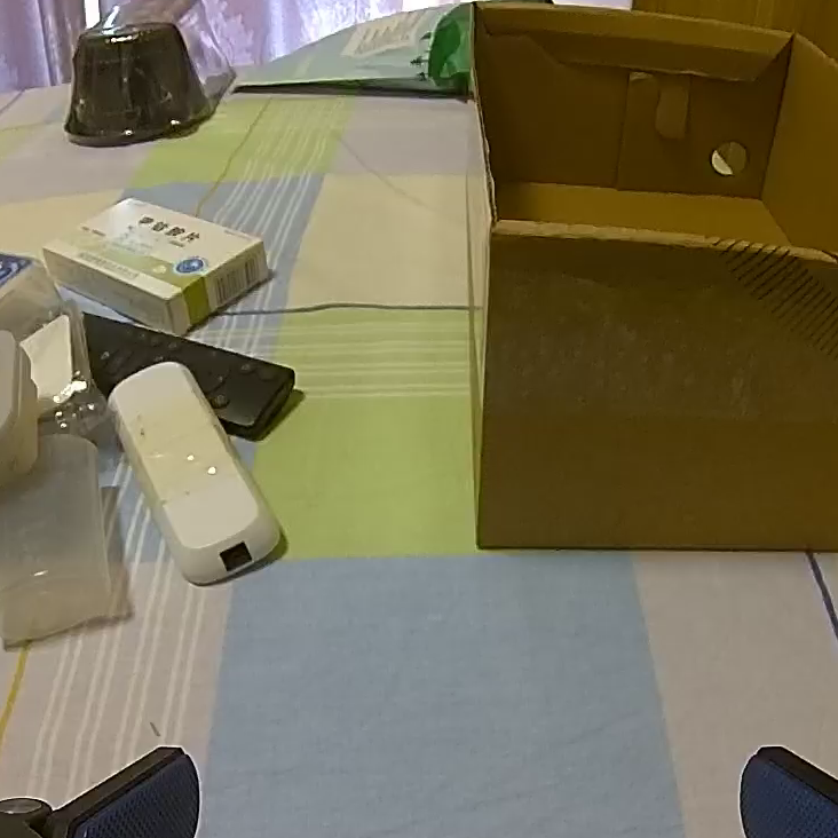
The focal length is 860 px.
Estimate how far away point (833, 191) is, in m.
0.427
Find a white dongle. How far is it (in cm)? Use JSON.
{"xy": [220, 528], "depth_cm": 29.9}
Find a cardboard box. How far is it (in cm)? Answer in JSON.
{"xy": [753, 316], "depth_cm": 24.0}
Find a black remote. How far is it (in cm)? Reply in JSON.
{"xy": [245, 388], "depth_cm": 36.1}
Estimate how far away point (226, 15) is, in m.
1.354
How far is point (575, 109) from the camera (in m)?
0.492
